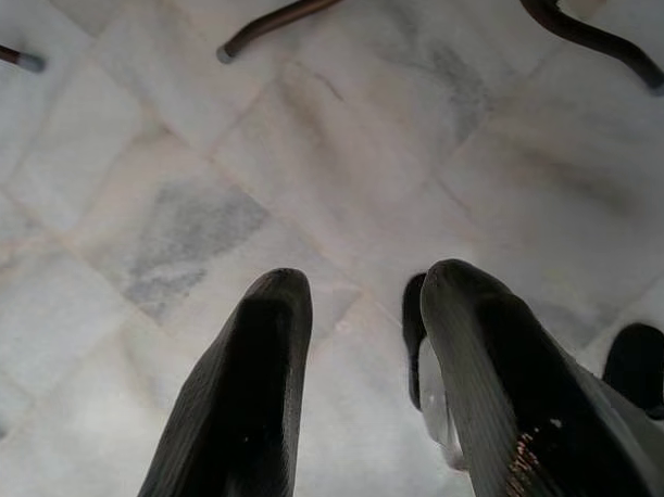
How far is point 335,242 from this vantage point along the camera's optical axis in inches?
26.18

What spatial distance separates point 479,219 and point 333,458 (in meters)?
0.415

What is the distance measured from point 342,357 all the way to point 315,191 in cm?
25.3

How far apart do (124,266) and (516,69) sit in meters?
0.673

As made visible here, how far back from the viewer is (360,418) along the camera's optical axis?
65.1 cm

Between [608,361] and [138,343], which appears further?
[138,343]

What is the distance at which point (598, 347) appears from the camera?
2.014ft

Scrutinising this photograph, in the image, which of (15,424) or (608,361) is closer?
(608,361)

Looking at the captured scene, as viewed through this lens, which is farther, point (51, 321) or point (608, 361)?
point (51, 321)

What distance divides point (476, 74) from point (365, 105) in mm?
169

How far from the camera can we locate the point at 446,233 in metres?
0.645

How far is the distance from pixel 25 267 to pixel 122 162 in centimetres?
24.2

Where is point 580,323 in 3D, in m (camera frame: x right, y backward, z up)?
(0.353, -0.619, -0.107)

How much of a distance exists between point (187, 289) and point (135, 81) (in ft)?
1.163

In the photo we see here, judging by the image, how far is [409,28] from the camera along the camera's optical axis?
26.10 inches

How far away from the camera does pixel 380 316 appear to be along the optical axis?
0.652m

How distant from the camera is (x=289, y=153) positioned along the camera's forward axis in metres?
0.679

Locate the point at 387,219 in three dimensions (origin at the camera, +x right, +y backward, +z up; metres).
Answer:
(0.082, -0.656, 0.042)

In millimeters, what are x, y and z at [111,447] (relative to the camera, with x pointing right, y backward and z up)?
(-352, -702, -319)

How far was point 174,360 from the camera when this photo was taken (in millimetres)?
692

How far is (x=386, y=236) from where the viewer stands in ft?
2.151
